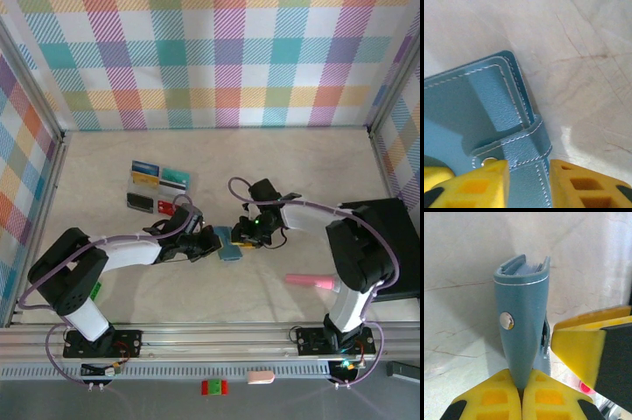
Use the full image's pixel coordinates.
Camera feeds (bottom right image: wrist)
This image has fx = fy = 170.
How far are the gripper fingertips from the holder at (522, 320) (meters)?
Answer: The gap is 0.044 m.
